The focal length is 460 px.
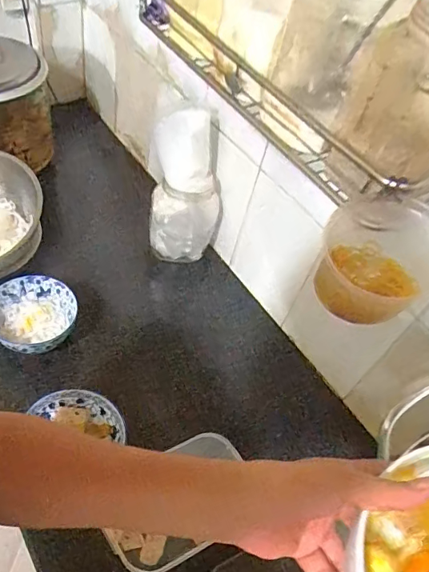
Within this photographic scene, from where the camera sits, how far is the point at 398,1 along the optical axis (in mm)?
594

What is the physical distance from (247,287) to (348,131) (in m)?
0.506

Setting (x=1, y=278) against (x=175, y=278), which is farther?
(x=175, y=278)

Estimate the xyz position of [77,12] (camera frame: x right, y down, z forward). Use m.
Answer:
(-0.346, -0.621, 1.241)

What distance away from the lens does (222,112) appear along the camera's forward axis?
0.998 meters

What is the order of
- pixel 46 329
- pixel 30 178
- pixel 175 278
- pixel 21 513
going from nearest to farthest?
pixel 21 513 < pixel 46 329 < pixel 30 178 < pixel 175 278

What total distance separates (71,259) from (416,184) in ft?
2.554

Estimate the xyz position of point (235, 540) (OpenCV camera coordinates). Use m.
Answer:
(0.016, 0.186, 0.311)

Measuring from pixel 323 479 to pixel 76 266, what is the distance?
0.927 m

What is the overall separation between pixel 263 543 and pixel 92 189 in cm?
115.2

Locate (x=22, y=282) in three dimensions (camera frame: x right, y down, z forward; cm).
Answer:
(-38.5, -0.2, 88.8)

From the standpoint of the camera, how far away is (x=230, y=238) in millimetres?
1079

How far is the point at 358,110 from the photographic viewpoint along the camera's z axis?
0.597 meters

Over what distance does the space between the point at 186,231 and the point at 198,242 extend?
47 mm

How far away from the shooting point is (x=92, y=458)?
0.316m

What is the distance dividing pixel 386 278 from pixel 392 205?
7.7 cm

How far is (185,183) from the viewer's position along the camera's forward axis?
995mm

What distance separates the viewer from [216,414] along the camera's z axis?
0.914 meters

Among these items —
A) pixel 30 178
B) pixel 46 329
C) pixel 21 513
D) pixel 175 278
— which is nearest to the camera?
pixel 21 513

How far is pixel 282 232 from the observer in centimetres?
99.0

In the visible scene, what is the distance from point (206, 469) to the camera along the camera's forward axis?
320 mm

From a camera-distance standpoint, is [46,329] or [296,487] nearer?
[296,487]
